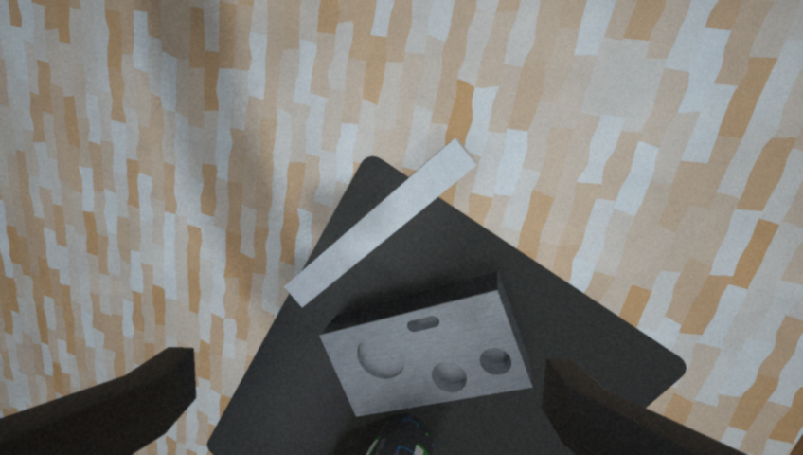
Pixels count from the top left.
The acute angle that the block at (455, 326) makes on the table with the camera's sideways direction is 22°.
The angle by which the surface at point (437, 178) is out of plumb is 90°.
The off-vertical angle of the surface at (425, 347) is 90°.
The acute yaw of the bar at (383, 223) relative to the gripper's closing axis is 44°.
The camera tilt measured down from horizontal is 69°.
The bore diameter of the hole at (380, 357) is 0.041 m.
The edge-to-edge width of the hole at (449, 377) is 0.028 m.
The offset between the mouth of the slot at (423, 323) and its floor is 0.011 m.
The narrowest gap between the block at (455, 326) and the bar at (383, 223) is 0.026 m.
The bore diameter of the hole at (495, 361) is 0.023 m.
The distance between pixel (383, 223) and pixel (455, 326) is 0.097 m.
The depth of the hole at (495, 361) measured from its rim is 0.015 m.
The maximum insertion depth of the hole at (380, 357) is 0.005 m.
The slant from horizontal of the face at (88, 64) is 0°.
